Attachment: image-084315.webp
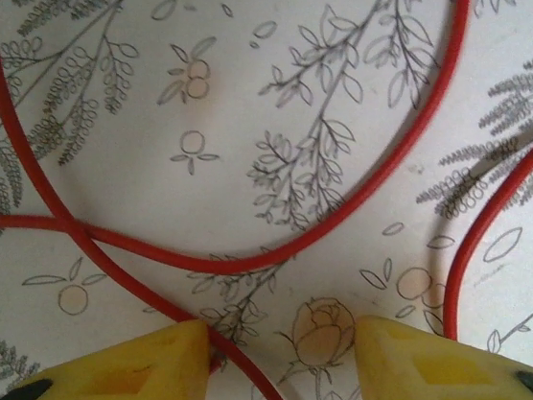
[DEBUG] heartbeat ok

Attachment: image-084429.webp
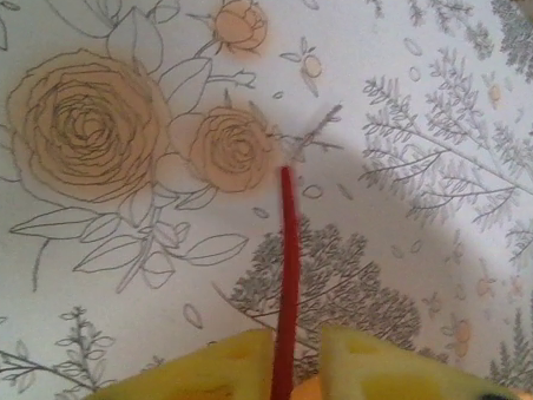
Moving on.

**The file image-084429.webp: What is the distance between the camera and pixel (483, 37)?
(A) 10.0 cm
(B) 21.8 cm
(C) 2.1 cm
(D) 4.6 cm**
B

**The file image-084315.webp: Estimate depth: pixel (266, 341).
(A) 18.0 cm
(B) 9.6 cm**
B

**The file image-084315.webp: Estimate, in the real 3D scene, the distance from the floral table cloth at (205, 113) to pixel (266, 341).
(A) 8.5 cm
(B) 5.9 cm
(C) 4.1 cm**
B

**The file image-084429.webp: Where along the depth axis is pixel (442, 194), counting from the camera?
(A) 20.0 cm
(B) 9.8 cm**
A

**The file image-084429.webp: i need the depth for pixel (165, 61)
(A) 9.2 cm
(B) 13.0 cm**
B

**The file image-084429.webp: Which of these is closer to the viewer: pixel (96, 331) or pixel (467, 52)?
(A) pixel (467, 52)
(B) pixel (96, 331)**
B

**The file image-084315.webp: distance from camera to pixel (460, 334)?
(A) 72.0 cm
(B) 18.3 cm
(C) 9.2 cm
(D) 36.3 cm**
C

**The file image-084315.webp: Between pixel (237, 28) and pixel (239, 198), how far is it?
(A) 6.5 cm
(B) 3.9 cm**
B

